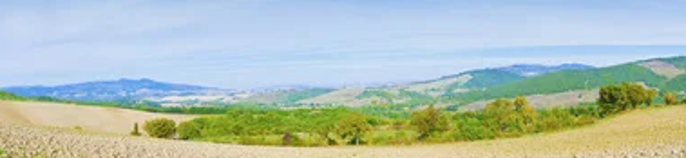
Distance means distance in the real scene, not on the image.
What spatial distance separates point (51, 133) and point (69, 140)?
25.4 ft

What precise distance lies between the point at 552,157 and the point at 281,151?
31.4 metres

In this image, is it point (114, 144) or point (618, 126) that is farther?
point (618, 126)

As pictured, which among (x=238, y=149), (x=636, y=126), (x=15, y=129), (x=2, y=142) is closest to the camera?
(x=2, y=142)

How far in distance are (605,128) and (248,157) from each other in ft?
185

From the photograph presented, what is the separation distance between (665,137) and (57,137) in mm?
50151

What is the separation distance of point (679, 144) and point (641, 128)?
104ft

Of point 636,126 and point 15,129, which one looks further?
point 636,126

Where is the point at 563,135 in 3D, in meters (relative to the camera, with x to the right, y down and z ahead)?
(30.07, 7.63, 70.90)

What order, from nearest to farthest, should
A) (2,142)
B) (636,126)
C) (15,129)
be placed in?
(2,142) < (15,129) < (636,126)

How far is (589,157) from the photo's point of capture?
3515 cm

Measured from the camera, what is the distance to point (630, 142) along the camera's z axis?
146 feet

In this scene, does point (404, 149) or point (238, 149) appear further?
point (404, 149)

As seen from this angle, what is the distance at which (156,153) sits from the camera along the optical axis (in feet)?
124

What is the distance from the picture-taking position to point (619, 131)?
6358 cm

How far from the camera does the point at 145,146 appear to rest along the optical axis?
44.3 meters

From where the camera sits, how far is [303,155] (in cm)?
5493

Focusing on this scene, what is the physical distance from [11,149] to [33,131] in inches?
665

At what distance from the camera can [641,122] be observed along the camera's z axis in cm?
7702

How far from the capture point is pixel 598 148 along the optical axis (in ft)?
141

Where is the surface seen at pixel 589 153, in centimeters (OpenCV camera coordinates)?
(1827, 550, 3864)

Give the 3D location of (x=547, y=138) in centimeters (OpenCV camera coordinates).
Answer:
(2565, 748, 6530)

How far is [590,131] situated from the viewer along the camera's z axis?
7232 cm
